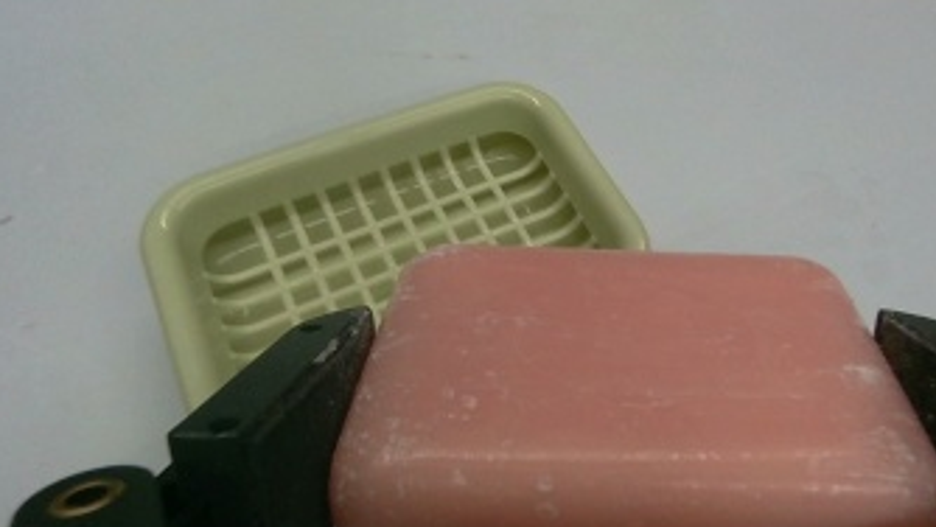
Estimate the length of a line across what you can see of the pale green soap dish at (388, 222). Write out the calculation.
Actual size ~ 11.8 cm
Edges: (160, 304), (588, 153)
Size in the image = sqrt((588 - 160)**2 + (304 - 153)**2) = 454 px
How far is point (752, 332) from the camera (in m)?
0.085
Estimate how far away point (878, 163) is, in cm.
23.1
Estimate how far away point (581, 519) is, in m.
0.068
